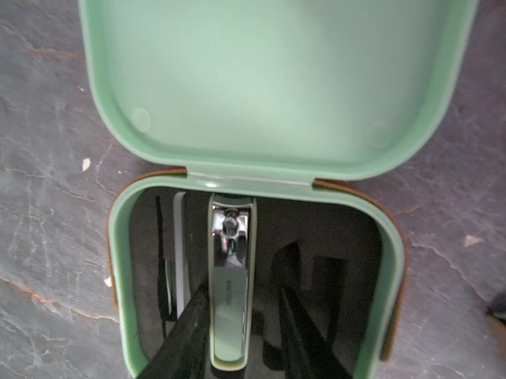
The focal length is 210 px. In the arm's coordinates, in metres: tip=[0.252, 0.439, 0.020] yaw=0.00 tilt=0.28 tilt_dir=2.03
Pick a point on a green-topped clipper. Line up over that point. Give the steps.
Green-topped clipper: at (231, 262)
Where the gripper would land: (247, 305)
Gap right in the image ≈ -0.006 m
Gap up in the image ≈ 0.024 m
Image right, in the arm's axes = (cos(yaw), sin(yaw)) = (cos(0.00), sin(0.00)) = (1.000, 0.000)
Image up, in the arm's axes = (-sin(yaw), cos(yaw)) = (0.000, 1.000)
Move = gap right × image right + gap up × image up = -0.006 × (1.000, 0.000) + 0.024 × (0.000, 1.000) = (-0.006, 0.024) m
New position = tip + move = (0.252, 0.439) + (-0.006, 0.024) = (0.246, 0.463) m
Distance to move = √((-0.006)² + 0.024²) = 0.025 m
Lined up to begin with (within 0.02 m)? 0.025 ≥ 0.02, so no
